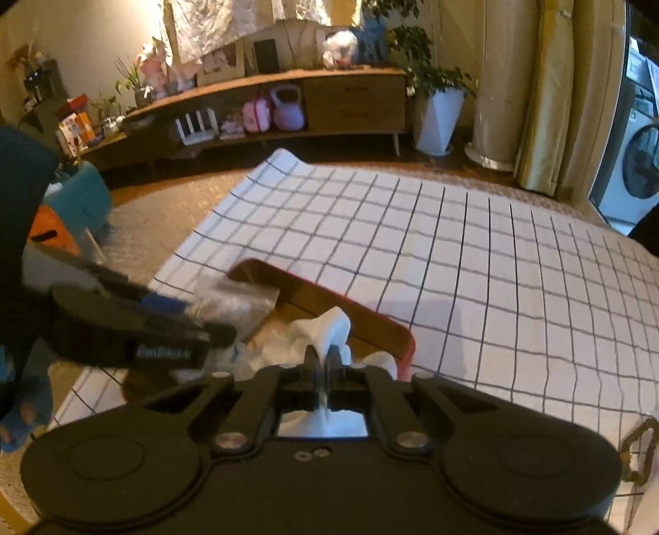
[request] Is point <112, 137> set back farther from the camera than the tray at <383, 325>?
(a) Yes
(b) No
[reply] (a)
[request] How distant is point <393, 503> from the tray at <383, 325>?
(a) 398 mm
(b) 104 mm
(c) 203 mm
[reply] (c)
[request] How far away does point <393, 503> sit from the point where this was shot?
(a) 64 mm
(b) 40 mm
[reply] (b)
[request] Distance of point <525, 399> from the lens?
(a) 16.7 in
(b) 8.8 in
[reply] (b)
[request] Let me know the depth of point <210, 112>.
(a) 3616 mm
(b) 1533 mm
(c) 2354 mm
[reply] (b)
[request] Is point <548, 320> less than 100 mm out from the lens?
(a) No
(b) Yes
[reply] (a)
